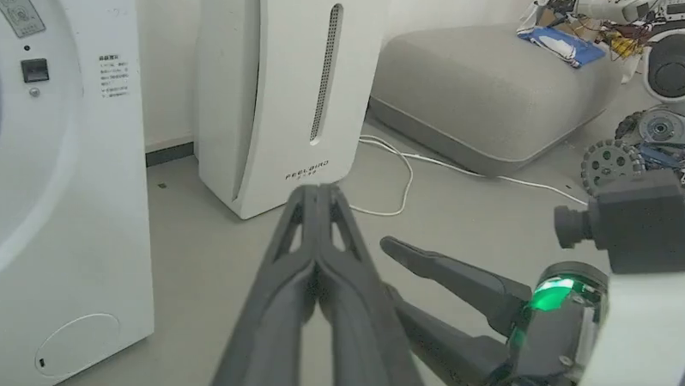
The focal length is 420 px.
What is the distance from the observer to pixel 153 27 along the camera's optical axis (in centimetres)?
89.5

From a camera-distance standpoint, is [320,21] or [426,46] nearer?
[320,21]

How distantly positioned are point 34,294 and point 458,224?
951mm

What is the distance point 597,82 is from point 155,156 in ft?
4.92

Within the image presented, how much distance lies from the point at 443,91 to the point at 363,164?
0.33 metres

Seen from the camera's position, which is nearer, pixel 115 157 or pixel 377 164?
pixel 115 157

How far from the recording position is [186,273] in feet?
2.70

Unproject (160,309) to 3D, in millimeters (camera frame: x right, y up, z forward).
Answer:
(-327, -207, 743)

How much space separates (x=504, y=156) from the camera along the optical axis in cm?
124.7

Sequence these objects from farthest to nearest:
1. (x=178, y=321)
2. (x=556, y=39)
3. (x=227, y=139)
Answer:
(x=556, y=39) → (x=227, y=139) → (x=178, y=321)

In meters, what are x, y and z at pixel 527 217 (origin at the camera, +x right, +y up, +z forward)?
(0.532, -0.069, 1.236)

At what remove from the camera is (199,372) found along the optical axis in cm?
66.8

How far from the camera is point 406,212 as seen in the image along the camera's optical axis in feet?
3.77

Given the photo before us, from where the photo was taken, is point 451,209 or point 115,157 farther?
point 451,209

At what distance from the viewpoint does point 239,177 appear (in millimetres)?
949

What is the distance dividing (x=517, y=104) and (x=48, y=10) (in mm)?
1115

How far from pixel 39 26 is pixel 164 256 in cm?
56.4

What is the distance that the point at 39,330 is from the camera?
52.0 cm

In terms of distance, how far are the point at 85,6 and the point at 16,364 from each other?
461 mm

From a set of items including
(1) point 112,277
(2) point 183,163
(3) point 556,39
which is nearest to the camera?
(1) point 112,277

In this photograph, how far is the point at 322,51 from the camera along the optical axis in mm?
831

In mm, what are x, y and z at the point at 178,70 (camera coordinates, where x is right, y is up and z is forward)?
(-404, 300, 993)

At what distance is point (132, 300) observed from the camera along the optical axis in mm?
608
